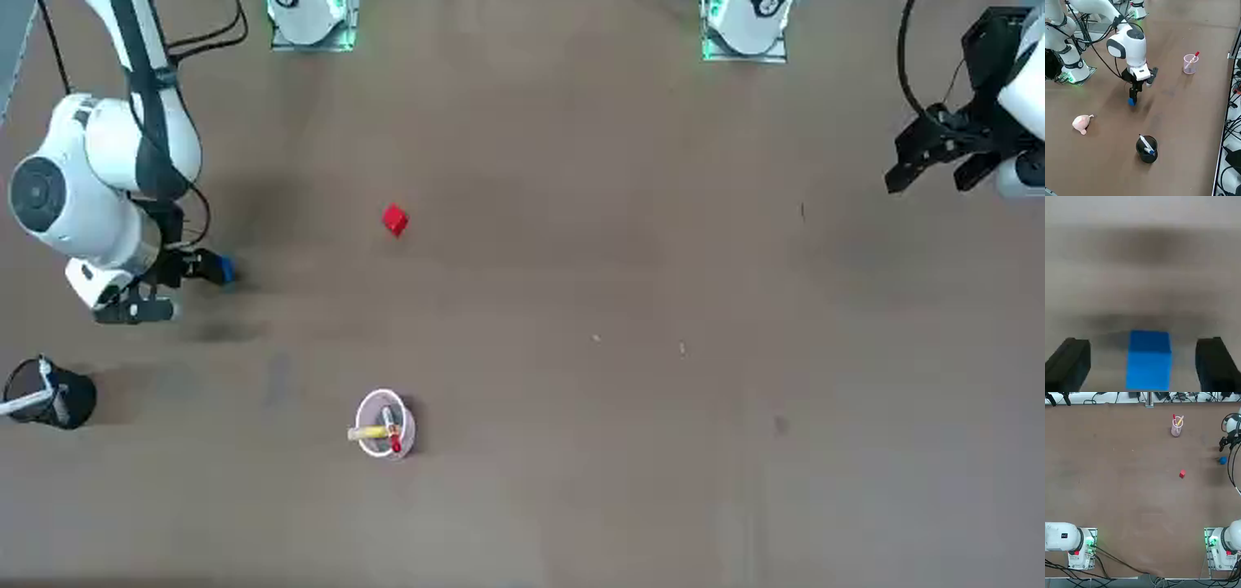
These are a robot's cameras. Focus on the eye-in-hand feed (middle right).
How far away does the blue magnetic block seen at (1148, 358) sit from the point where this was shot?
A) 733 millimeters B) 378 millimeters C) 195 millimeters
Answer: C) 195 millimeters
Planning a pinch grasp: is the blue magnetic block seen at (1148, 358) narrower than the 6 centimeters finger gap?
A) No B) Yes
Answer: B) Yes
